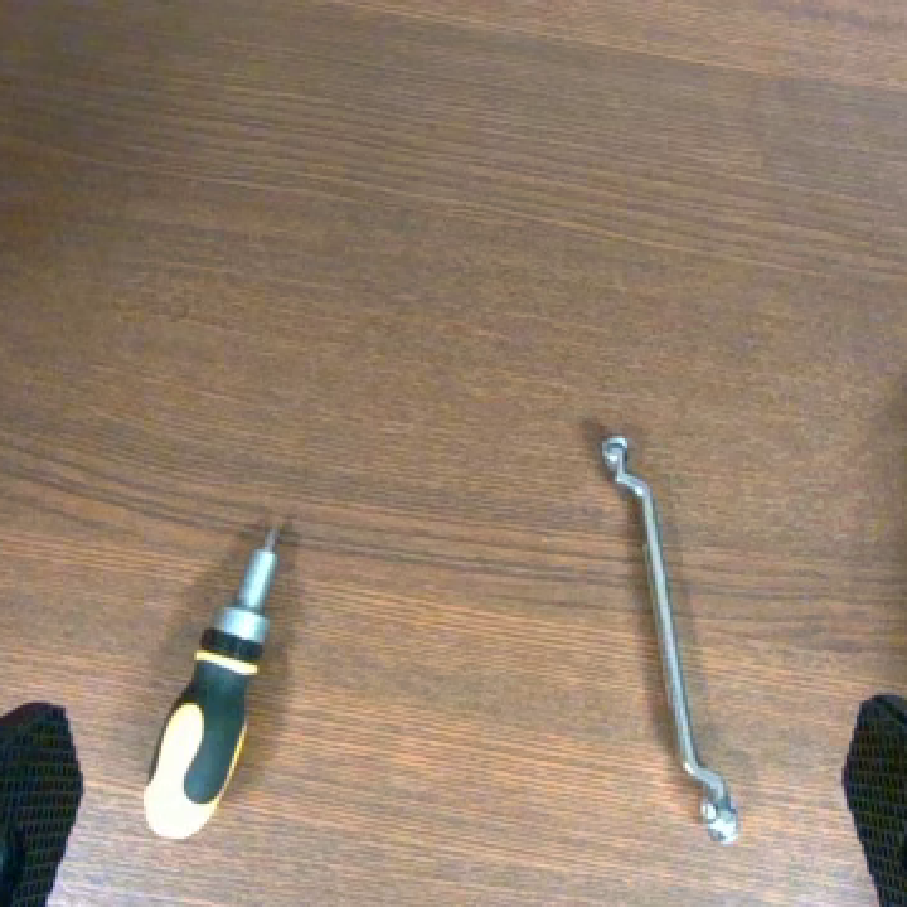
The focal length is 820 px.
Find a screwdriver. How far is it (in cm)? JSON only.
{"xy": [205, 726], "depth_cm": 30.0}
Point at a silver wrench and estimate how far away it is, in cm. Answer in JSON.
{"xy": [721, 817], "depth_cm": 31.0}
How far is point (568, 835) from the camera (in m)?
0.321
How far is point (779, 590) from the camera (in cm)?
34.4
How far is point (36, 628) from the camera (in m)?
0.336
